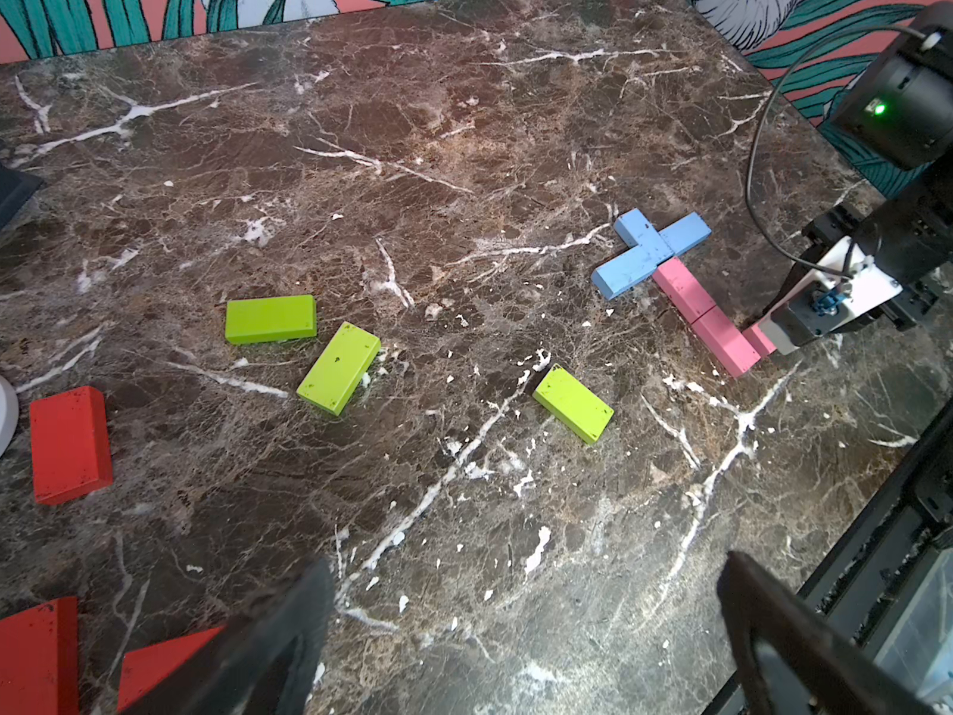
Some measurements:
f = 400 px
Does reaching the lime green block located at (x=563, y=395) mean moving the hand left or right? right
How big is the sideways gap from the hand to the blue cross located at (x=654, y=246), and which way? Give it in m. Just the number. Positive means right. 0.133
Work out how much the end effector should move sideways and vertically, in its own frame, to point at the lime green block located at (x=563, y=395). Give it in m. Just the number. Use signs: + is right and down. (0.031, 0.089)
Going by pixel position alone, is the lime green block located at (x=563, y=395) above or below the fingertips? above
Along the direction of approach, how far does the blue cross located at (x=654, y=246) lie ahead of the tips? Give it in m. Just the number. 0.341
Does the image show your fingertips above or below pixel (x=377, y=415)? below
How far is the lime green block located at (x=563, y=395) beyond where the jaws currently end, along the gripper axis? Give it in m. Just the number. 0.206
